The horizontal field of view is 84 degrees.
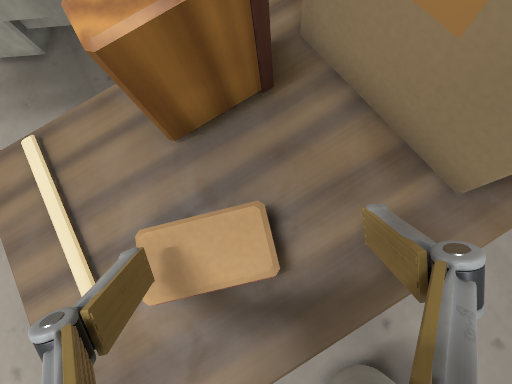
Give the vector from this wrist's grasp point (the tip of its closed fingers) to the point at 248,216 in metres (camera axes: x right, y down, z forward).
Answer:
(-0.004, -0.016, 0.035)

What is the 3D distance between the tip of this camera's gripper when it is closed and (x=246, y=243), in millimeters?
31

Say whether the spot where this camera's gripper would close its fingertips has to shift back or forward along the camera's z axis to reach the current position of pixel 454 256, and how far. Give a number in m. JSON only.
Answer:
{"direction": "back", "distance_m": 0.067}

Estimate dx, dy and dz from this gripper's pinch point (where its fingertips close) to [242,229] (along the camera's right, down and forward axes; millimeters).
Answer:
(-8, -6, 33)

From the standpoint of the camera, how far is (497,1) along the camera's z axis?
0.401ft

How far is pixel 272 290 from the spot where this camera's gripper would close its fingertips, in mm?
68

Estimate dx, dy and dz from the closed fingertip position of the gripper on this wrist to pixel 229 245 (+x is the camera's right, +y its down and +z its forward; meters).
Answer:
(-0.018, 0.005, 0.032)

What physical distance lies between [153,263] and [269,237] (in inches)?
3.35

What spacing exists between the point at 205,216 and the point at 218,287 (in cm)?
5.1

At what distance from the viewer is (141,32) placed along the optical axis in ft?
0.495

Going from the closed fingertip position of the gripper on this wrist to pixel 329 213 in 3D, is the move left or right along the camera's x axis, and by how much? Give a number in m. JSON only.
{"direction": "right", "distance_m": 0.061}

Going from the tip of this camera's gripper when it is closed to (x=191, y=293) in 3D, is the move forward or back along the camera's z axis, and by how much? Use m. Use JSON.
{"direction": "forward", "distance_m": 0.029}

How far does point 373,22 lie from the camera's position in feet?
0.613

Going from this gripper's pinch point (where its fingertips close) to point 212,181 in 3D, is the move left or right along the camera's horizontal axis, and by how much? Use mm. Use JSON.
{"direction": "left", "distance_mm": 37}

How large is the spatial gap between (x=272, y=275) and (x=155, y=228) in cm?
9.2

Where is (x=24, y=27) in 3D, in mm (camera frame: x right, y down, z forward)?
(-935, -664, 1147)

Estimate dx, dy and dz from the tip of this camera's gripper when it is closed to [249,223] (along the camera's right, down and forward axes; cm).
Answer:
(-0.3, -1.1, 3.4)

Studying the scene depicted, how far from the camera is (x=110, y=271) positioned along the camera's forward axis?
0.147m

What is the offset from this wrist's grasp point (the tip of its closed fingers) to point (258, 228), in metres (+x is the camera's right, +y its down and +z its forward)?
(0.003, -0.007, 0.033)

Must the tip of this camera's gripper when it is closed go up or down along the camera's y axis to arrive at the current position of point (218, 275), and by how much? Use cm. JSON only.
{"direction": "down", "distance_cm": 2.5}
